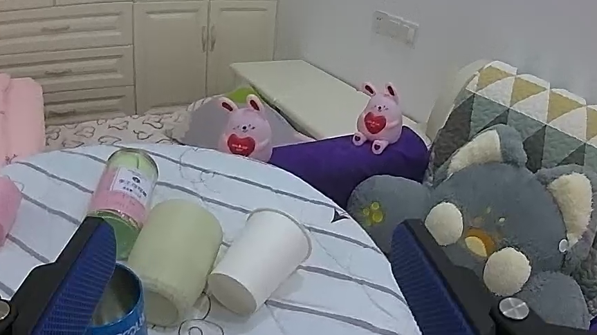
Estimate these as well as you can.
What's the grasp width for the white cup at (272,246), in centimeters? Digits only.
5.7
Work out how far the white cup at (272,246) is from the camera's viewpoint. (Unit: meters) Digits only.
0.368
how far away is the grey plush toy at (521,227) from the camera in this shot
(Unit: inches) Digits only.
25.9
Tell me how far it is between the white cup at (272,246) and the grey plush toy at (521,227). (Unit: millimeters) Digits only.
572
